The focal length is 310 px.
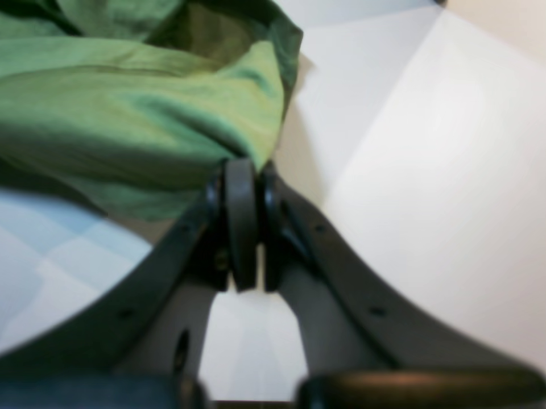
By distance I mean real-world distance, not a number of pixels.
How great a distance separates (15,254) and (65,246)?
29mm

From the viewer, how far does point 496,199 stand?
1.012 ft

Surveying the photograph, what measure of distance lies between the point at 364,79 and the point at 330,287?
25.3 centimetres

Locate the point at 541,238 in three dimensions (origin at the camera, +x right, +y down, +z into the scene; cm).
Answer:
(26.5, 3.4, 32.2)

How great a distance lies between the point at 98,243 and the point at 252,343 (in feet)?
0.426

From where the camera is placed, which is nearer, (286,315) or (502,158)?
(286,315)

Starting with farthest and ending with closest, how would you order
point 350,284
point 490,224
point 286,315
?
1. point 490,224
2. point 286,315
3. point 350,284

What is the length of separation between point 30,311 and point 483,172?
0.385 meters

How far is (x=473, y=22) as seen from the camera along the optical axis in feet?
1.046

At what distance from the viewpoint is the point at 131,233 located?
208 millimetres

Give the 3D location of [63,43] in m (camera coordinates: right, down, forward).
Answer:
(-0.112, -0.087, 0.160)

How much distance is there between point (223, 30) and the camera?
0.782 ft

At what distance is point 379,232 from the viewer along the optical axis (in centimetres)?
26.7

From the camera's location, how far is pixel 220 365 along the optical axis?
0.721ft

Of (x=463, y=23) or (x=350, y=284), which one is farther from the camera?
(x=463, y=23)

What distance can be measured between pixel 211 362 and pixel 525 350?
0.971 feet

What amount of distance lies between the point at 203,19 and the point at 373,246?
0.737 ft

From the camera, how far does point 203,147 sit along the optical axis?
12.5cm

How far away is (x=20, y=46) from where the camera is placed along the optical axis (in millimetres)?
160

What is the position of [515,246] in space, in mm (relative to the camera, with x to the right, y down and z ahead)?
(232, 40, 311)

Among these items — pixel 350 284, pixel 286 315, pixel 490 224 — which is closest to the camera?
pixel 350 284

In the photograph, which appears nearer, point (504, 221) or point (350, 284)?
point (350, 284)

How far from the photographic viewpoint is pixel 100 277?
7.90 inches
